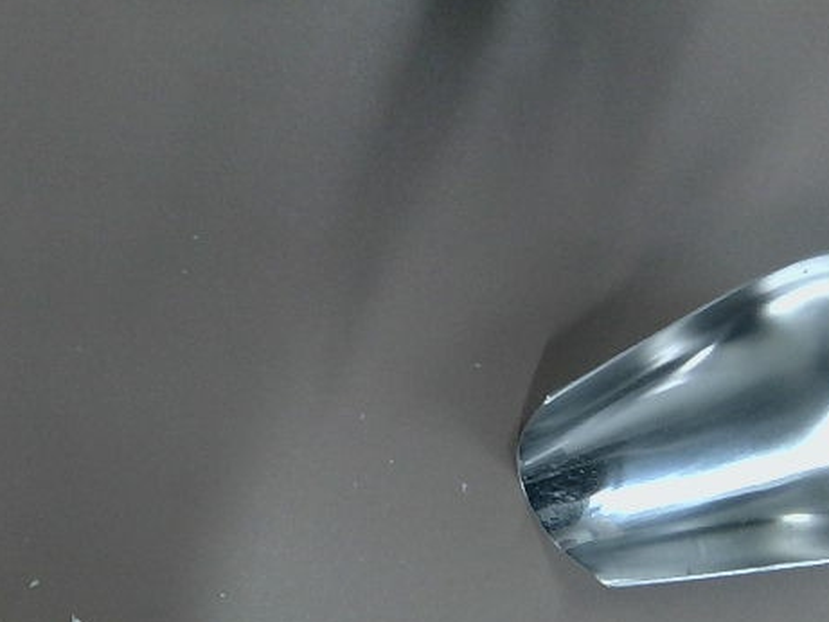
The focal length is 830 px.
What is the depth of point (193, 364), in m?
0.286
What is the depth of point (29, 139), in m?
0.276
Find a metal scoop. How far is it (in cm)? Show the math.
Location: (765, 435)
Endpoints: (721, 296), (754, 571)
Size in pixels = √((754 − 721)² + (571 − 296)²) = 277 px
Real size ≈ 9.1 cm
Depth = focal length × real size ÷ size in pixels = 830 × 9.1 ÷ 277 = 27.3 cm
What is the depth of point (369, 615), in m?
0.297
